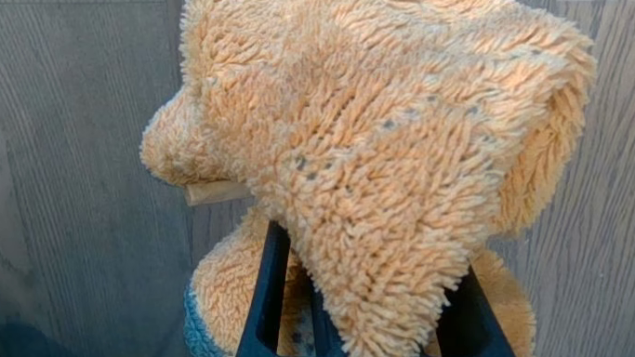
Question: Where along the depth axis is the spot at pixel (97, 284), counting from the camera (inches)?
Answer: about 18.6 inches

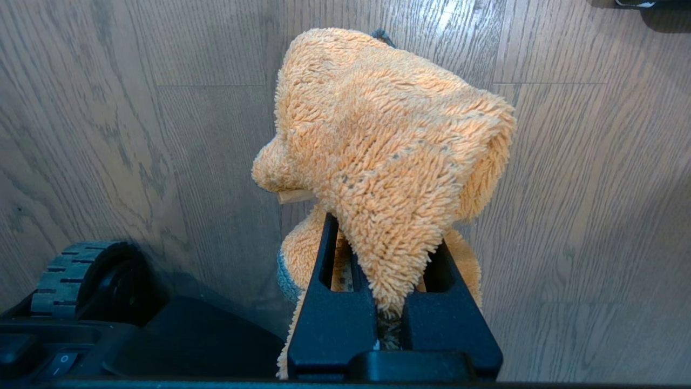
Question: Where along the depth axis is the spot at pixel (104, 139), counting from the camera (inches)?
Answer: about 16.6 inches

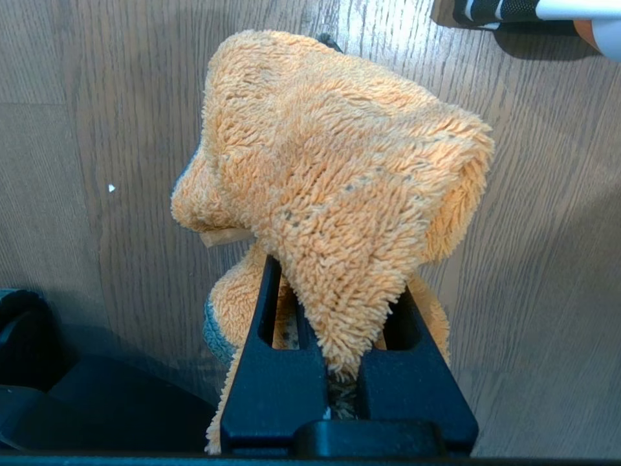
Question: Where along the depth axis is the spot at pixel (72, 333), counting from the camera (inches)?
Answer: about 19.3 inches

